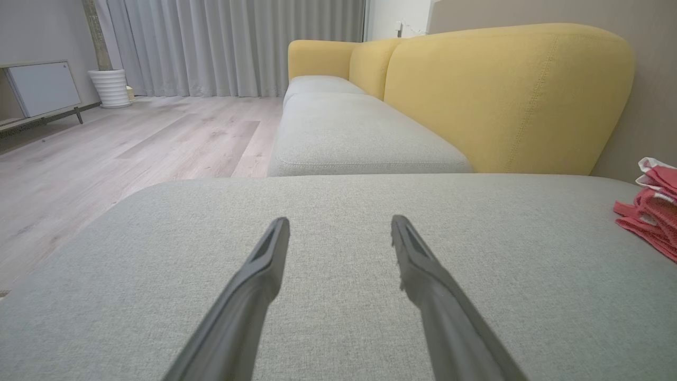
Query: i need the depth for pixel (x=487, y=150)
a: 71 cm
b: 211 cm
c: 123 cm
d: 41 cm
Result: a
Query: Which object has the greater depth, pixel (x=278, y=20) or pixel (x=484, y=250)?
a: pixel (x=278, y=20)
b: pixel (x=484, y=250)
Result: a
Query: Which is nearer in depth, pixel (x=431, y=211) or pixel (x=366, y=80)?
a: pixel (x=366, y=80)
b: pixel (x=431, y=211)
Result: b
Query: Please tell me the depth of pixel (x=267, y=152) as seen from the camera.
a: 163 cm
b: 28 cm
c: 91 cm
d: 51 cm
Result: a
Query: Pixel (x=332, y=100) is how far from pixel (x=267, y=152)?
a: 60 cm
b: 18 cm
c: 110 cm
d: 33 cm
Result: a
